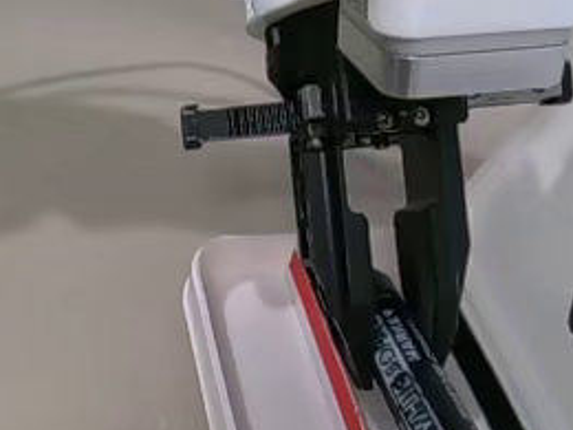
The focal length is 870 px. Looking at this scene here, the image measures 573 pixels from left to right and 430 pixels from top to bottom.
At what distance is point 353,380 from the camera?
254 mm

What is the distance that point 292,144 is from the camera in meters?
0.258

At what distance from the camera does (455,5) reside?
0.579ft

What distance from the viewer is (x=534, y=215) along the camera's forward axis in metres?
0.282

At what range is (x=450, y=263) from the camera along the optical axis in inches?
9.69

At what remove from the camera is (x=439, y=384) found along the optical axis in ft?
0.765

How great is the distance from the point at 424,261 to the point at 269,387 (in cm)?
7.3

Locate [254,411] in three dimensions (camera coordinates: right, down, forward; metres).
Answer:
(-0.011, 0.064, 0.279)

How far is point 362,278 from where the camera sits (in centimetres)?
24.7

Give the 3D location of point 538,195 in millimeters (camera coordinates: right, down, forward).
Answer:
(79, -6, 281)

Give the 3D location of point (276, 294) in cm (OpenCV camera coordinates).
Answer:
(-0.4, 2.9, 32.1)

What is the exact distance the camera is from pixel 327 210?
246 mm

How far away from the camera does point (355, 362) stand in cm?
24.7
